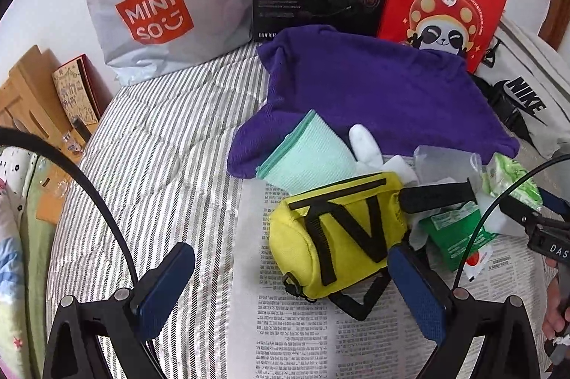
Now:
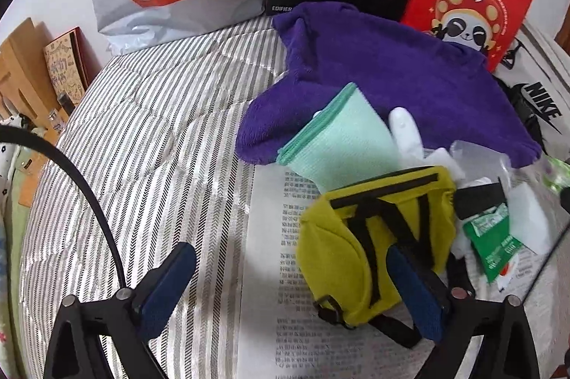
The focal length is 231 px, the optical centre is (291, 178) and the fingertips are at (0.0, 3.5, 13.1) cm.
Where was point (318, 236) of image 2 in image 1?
[281, 231]
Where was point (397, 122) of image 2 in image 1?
[355, 137]
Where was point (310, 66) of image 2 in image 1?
[283, 95]
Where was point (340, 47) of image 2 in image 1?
[318, 68]
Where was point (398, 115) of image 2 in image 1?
[356, 131]
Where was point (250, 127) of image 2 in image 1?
[237, 149]
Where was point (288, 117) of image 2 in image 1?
[266, 139]
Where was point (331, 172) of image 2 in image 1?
[298, 182]
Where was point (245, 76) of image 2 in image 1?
[235, 104]
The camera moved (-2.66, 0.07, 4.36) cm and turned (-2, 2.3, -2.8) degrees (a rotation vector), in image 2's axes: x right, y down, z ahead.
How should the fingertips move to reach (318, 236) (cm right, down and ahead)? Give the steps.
Match in image 1: (281, 231)
Lens distortion: small
Corrected for the turn = (281, 231) rotated by (2, -2.3, 2.8) degrees = (269, 222)
Disparity in x = 269 - 318 = -49 px
Pixels from centre = 269 - 291 = -22 px
Depth = (focal length * move right - pixels from centre * move ahead) / disparity = (231 * (-2.66) - (-22) * 4.36) / (-49) = (-614.46 - (-95.92)) / (-49) = -518.54 / (-49) = 10.6 cm
Right of the camera: about 1.3 cm
Down from the camera: about 2.8 cm
Offset = (right, down, depth) - fingertips = (1.3, 2.8, 10.6) - (0.0, 3.5, 13.1) = (1.3, -0.7, -2.5) cm
Between the fingers? maybe
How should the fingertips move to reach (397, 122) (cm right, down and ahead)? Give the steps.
Match in image 1: (355, 137)
Lens distortion: too large to triangulate
Depth by eye: about 15.1 cm
Right of the camera: about 7.6 cm
Down from the camera: about -4.1 cm
Offset = (right, down, depth) - fingertips = (7.6, -4.1, 15.1) - (0.0, 3.5, 13.1) = (7.6, -7.6, 2.0) cm
Between the fingers? no
